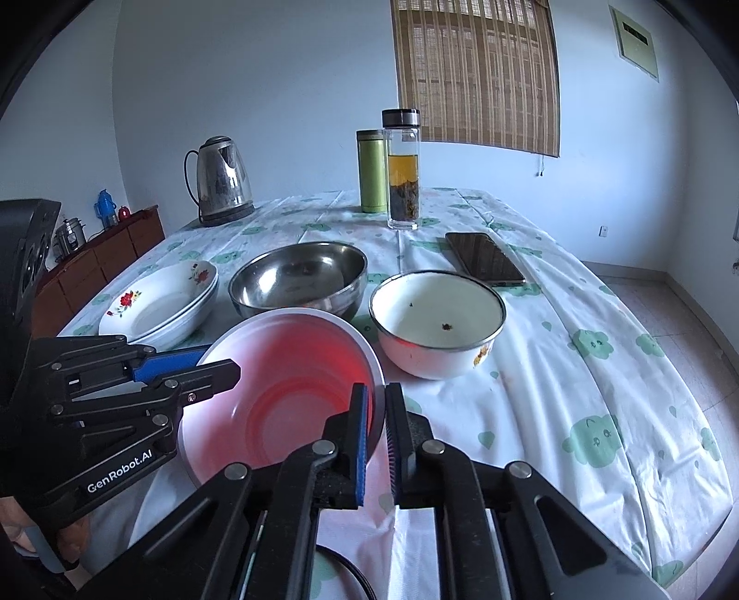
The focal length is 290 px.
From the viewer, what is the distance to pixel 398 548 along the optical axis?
0.114 metres

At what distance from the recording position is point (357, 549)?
0.114 metres

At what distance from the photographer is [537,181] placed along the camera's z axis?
1.620m

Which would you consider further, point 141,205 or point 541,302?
point 141,205

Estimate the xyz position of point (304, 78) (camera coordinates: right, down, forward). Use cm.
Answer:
(-44.5, -156.4, 131.9)

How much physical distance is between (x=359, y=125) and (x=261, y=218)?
1360mm

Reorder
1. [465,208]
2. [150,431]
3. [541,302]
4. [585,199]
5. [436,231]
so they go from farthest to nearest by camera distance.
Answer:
1. [585,199]
2. [465,208]
3. [436,231]
4. [541,302]
5. [150,431]

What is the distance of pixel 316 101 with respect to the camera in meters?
1.426

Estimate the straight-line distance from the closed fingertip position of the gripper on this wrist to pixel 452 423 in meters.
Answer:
0.081

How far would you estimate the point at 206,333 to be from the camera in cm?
26.9

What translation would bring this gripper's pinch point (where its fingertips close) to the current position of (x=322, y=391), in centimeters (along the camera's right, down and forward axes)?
(-3.2, 0.9, 4.1)

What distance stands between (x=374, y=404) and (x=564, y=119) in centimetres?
232.6

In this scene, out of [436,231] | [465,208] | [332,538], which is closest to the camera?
[332,538]

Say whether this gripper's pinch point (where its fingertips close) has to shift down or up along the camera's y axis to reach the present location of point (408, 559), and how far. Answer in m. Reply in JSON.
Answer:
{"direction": "down", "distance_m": 0.091}

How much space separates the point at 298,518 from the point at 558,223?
2383mm

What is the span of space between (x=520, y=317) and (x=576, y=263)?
225 mm

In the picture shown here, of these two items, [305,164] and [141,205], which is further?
[141,205]

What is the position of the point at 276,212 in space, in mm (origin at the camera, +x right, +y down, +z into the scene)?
(-246, -270, 665)

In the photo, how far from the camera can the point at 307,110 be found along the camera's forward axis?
146.5 cm

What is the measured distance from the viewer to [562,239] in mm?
1830

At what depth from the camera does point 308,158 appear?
167.0 cm

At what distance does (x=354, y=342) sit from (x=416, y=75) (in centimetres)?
199.7

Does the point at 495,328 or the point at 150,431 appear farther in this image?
the point at 495,328

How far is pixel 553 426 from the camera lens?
0.164 m

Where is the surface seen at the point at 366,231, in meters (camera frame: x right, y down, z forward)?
(-0.011, -0.150, 0.480)

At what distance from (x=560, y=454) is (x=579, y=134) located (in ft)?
7.672

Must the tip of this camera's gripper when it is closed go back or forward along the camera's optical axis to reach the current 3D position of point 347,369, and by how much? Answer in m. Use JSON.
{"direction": "forward", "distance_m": 0.027}
